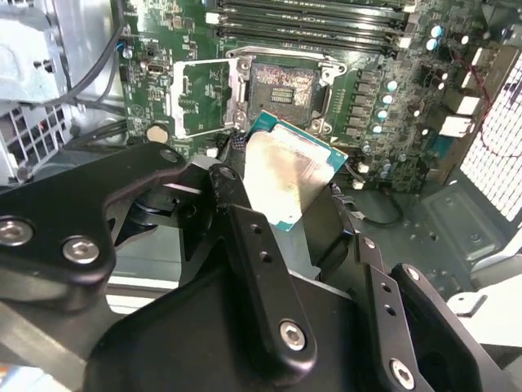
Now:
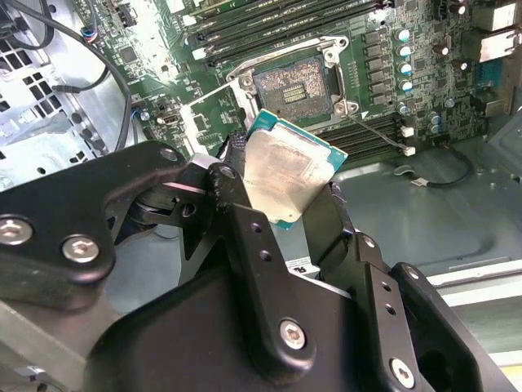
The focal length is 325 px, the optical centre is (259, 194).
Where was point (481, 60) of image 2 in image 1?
[440, 132]
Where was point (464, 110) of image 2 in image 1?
[410, 168]
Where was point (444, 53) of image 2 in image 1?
[415, 115]
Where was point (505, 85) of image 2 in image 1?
[448, 160]
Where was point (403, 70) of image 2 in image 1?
[379, 115]
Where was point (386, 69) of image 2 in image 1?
[366, 108]
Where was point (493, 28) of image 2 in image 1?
[458, 111]
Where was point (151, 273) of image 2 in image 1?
hidden
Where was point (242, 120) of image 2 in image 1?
[225, 99]
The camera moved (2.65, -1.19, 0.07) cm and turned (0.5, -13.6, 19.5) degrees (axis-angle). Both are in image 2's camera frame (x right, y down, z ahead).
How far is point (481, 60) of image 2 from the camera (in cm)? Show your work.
Same point in image 1: (440, 132)
Lens distortion: small
With the camera's turn undone = (440, 132) rotated by (-0.5, 13.6, -19.5) degrees = (517, 43)
Parallax in x = 517 - 481 = 36 px
Pixels from centre = 517 - 259 = 258 px
Depth = (focal length × move right - pixels from centre × move ahead) / parallax = (325 × 2.65 - 258 × 0.07) / 36 = (861.25 - 18.06) / 36 = 843.19 / 36 = 23.4 cm
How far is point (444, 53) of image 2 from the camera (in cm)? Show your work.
Same point in image 1: (415, 115)
Lens distortion: small
With the camera's turn undone = (415, 115) rotated by (-0.5, 13.6, -19.5) degrees = (479, 38)
Parallax in x = 479 - 444 = 35 px
Pixels from centre = 479 - 259 = 220 px
Depth = (focal length × move right - pixels from centre × move ahead) / parallax = (325 × 2.65 - 220 × 0.07) / 35 = (861.25 - 15.4) / 35 = 845.85 / 35 = 24.2 cm
